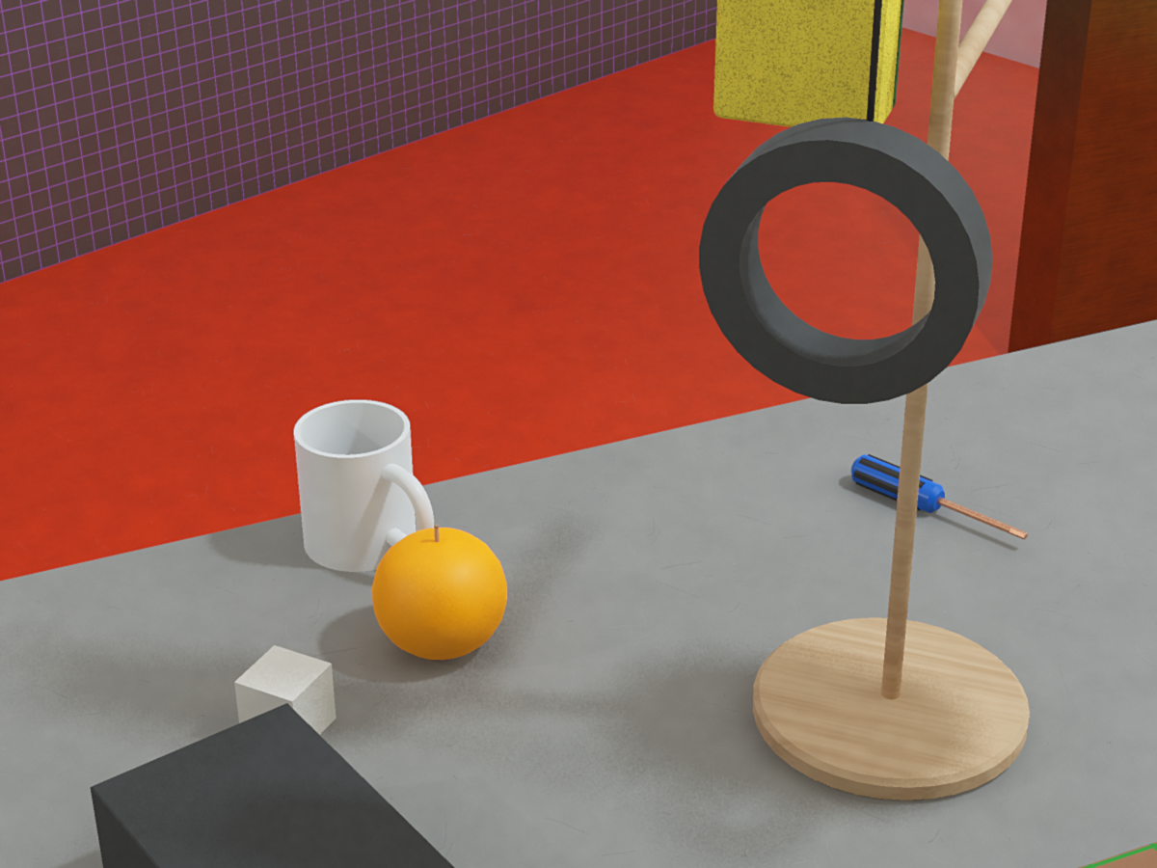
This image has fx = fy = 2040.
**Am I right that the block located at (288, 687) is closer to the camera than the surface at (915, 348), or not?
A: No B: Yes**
A

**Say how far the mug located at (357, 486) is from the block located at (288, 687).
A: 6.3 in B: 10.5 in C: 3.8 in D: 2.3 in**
A

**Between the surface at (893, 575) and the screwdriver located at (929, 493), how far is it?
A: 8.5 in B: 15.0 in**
A

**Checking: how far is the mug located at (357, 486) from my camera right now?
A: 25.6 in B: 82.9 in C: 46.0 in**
C

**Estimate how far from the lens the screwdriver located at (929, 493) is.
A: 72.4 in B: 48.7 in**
B

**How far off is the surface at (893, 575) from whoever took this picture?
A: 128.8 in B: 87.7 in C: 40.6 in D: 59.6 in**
C

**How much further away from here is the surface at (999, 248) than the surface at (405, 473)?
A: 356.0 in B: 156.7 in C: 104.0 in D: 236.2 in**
C

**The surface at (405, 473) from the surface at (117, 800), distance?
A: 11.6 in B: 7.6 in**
A

